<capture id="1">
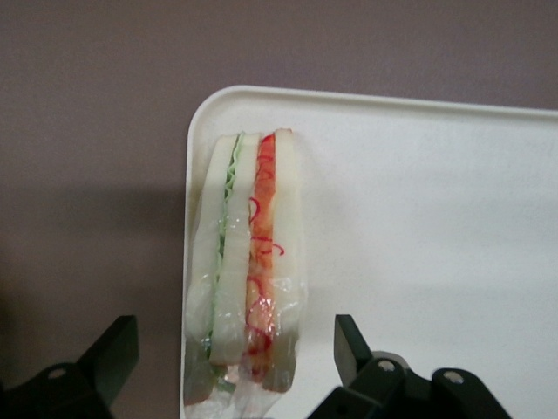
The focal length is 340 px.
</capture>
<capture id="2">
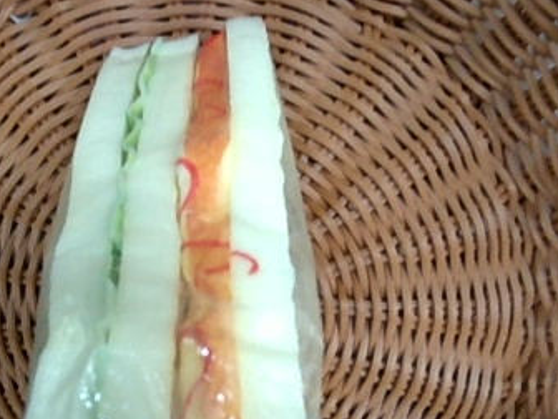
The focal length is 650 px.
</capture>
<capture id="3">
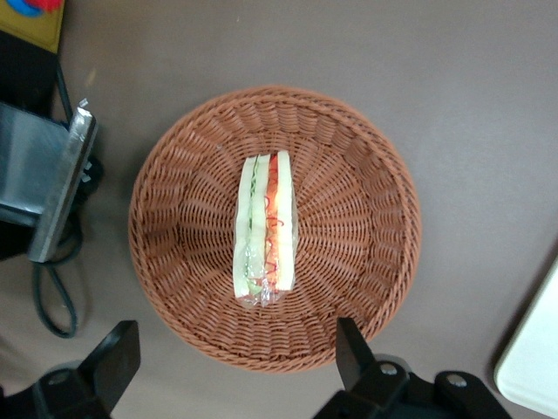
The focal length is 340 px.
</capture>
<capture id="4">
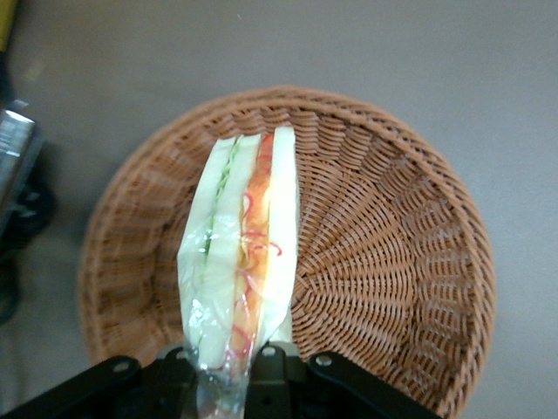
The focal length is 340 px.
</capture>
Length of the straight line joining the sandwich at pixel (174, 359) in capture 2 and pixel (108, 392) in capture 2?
1.3 cm
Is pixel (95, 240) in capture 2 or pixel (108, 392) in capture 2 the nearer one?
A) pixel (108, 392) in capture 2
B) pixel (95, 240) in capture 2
A) pixel (108, 392) in capture 2
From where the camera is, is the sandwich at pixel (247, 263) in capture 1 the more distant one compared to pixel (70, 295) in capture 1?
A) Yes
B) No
B) No
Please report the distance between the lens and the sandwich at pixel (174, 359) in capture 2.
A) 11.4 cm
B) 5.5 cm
A) 11.4 cm
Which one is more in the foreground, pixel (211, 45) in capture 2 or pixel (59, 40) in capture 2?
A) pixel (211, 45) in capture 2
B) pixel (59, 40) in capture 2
A) pixel (211, 45) in capture 2
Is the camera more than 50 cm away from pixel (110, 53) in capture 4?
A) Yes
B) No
B) No
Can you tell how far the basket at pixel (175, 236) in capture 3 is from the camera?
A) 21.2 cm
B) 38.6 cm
B) 38.6 cm
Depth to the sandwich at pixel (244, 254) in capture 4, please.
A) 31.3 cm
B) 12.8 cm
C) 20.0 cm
B) 12.8 cm
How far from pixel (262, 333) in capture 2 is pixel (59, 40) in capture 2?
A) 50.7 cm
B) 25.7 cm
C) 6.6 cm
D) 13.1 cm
D) 13.1 cm
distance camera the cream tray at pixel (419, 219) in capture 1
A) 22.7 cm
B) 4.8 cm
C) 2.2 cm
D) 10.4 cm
A) 22.7 cm
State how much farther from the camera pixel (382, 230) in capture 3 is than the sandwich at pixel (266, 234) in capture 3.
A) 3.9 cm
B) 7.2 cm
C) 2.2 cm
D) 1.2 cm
B) 7.2 cm
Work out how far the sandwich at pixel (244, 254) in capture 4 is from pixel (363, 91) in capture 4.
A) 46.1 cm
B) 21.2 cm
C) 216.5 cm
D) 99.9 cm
B) 21.2 cm
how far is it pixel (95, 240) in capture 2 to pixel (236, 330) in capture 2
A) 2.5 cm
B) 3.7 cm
B) 3.7 cm
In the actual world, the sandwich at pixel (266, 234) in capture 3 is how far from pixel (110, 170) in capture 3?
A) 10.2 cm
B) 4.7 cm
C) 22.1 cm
C) 22.1 cm
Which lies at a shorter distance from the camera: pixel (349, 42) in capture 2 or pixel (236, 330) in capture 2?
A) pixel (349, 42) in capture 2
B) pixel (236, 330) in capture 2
B) pixel (236, 330) in capture 2
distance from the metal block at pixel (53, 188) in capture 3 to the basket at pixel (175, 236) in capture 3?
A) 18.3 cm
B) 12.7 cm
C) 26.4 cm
B) 12.7 cm
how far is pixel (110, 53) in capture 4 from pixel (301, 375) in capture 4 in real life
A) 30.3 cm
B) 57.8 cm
A) 30.3 cm
